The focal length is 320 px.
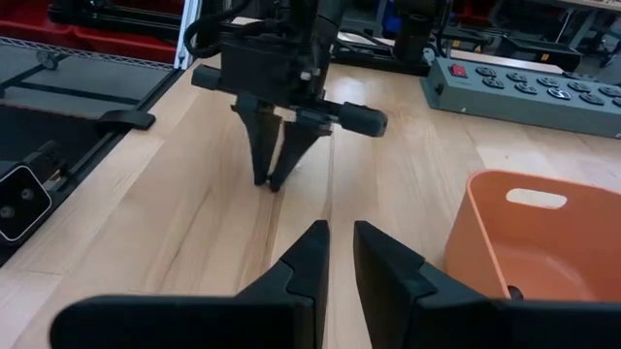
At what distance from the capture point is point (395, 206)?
1.018 feet

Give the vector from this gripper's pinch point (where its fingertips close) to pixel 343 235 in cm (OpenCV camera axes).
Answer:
(1.6, 3.3, 16.6)

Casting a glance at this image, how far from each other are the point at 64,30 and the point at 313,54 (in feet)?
5.296

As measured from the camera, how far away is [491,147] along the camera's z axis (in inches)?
16.19

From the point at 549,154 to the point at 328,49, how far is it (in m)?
0.345

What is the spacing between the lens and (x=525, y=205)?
0.808 feet

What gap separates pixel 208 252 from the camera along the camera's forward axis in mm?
246

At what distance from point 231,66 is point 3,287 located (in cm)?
21.8

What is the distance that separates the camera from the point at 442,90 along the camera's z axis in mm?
460

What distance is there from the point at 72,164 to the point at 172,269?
6.51 inches

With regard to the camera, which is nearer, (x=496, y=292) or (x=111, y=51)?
(x=496, y=292)

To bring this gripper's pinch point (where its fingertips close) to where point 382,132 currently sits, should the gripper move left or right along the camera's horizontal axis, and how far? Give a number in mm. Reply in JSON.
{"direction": "right", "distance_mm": 48}

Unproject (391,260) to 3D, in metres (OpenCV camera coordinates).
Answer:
(0.019, 0.020, 0.075)

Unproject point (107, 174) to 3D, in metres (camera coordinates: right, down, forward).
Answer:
(-0.194, -0.001, 0.294)

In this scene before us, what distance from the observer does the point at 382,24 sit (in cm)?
227.5

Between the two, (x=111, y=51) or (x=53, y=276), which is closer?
(x=53, y=276)

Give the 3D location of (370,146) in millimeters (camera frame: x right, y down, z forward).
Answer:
(70, -36, 381)

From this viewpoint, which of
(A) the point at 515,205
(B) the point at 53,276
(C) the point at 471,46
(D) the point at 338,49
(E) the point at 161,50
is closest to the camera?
(B) the point at 53,276

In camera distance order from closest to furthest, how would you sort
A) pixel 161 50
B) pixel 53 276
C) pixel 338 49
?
1. pixel 53 276
2. pixel 338 49
3. pixel 161 50

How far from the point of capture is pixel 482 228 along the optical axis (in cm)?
18.6

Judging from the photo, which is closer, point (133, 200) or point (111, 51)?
point (133, 200)

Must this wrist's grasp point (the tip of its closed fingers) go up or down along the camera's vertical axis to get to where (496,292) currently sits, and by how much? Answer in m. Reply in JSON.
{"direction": "down", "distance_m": 0.042}

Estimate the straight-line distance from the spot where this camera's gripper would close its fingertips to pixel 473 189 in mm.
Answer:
171

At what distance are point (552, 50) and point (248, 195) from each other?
243.1cm

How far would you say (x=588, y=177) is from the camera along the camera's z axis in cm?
38.6

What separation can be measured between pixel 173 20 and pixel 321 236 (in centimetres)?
60.6

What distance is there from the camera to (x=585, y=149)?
43.5cm
